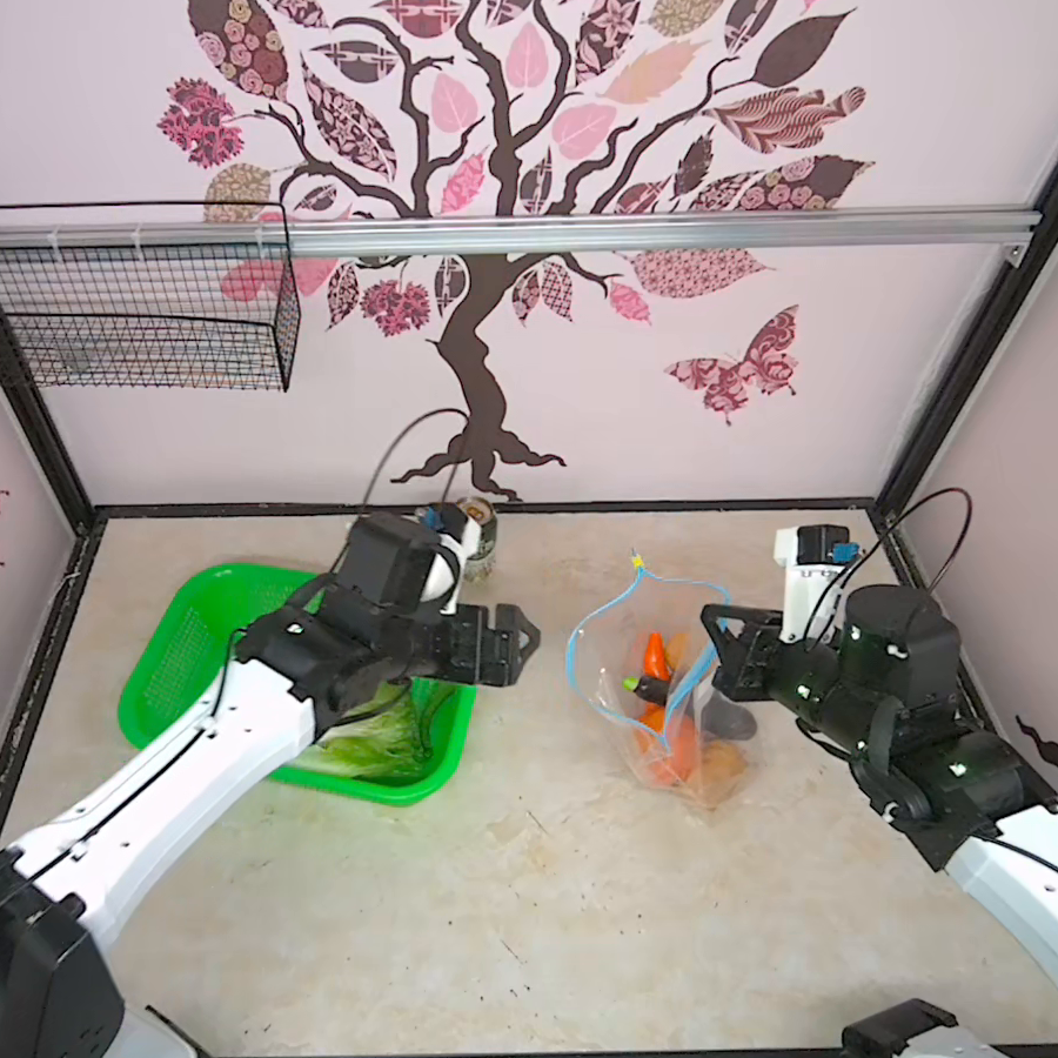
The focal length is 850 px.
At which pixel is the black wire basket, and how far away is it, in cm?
(15, 299), 96.5 cm
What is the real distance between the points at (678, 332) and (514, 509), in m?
0.338
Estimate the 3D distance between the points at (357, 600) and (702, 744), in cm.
45.8
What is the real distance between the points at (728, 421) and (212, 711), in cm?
91.3
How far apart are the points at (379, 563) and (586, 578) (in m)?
0.617
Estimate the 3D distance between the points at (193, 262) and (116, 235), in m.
0.081
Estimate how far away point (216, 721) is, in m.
0.513
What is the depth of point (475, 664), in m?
0.688
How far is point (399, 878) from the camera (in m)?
0.904
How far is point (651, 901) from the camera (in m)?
0.883
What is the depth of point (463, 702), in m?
0.931
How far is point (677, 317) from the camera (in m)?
1.061
